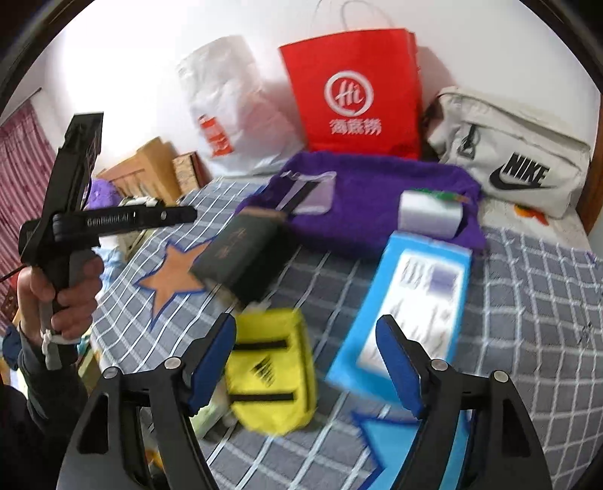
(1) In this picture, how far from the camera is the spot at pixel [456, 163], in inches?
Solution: 12.1 inches
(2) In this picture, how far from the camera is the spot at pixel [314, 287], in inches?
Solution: 11.0 inches
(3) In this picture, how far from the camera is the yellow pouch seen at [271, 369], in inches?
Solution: 7.1 inches
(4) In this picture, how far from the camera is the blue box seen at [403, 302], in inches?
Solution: 7.0 inches
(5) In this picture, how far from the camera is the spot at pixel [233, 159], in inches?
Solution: 17.9 inches
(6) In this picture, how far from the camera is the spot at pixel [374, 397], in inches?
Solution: 5.5 inches
